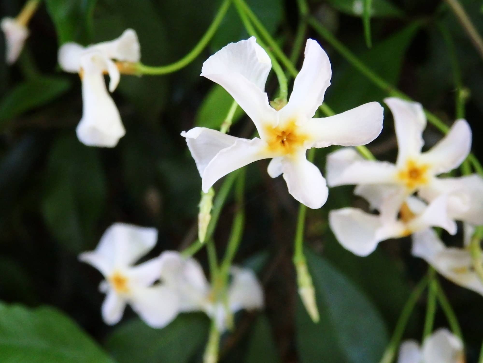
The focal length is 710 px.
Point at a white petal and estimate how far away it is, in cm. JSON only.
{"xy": [244, 78], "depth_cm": 8.0}
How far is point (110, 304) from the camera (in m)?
0.123
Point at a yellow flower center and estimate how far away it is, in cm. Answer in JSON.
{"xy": [285, 139], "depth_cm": 8.6}
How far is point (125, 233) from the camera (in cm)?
12.4
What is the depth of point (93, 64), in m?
0.095
